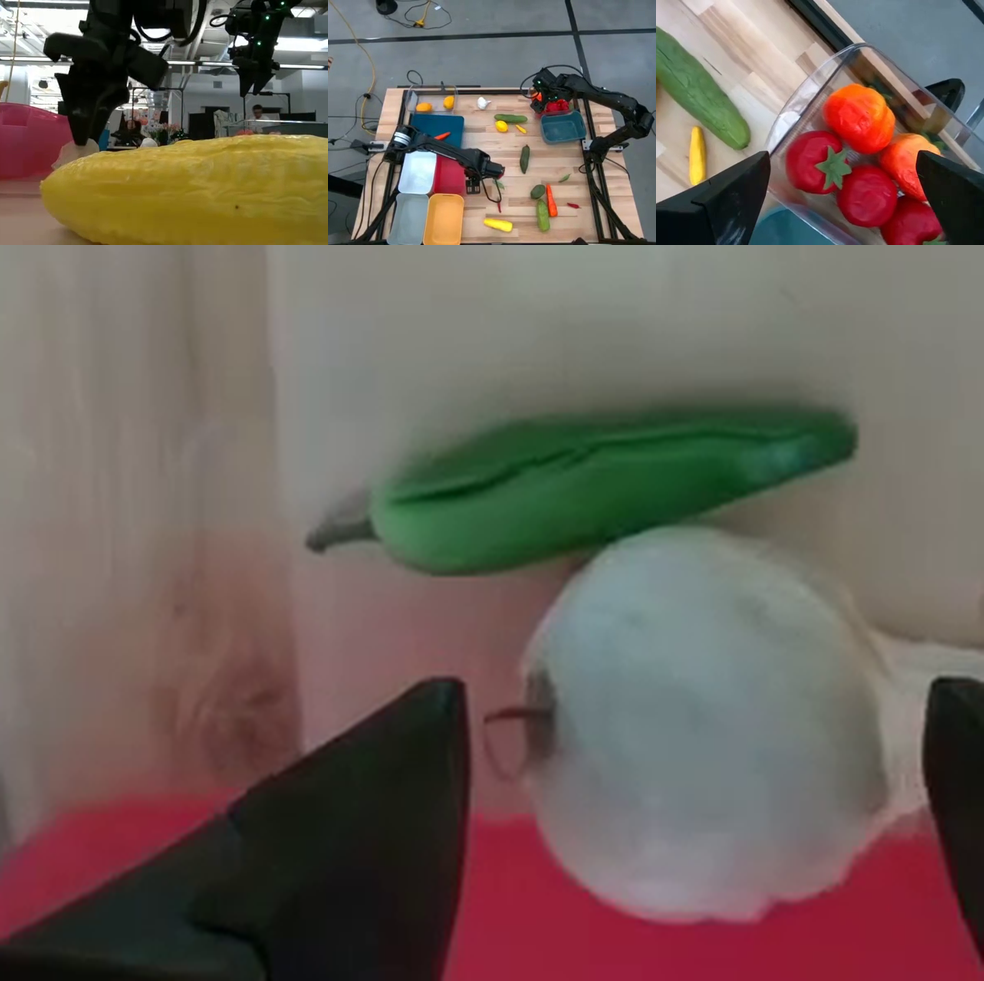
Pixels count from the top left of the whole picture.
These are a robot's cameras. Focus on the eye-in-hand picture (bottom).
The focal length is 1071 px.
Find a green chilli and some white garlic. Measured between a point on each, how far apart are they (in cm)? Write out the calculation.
Green chilli: at (590, 482), depth ≈ 11.5 cm
White garlic: at (709, 719), depth ≈ 10.6 cm
Difference across the image ≈ 2.7 cm
Depth difference = 11.5 - 10.6 = 0.9 cm
Total distance = √(difference across the image² + depth difference²) = √(2.7² + 0.9²) = 2.8 cm
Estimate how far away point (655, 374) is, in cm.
12.2
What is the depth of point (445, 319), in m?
0.119
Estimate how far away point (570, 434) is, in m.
0.119
